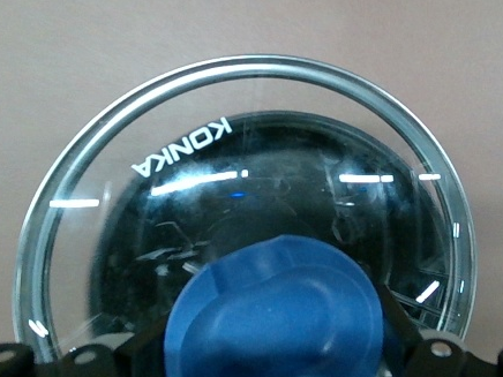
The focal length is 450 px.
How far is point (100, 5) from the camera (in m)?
0.28
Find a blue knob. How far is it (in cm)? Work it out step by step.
Position in the image: (280, 323)
Edges: (169, 319), (383, 319)
Size in the image = 383 - 169 = 214 px
Physical size ~ 5.8 cm
Depth = focal length * physical size / size in the image = 450 * 5.8 / 214 = 12.2 cm
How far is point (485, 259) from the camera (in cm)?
30.7
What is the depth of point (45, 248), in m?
0.17
